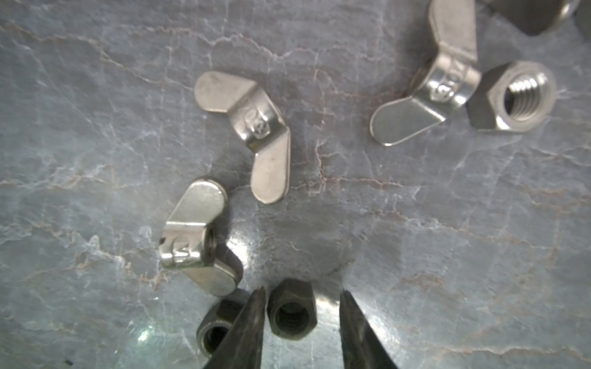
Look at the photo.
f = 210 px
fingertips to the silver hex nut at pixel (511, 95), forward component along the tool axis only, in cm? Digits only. 2.9
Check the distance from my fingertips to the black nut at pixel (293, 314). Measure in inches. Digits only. 0.3
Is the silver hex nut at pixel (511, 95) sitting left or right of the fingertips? right
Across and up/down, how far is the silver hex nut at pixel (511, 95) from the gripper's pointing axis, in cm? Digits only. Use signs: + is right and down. [8.8, -8.0]
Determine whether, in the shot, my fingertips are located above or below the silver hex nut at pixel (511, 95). below
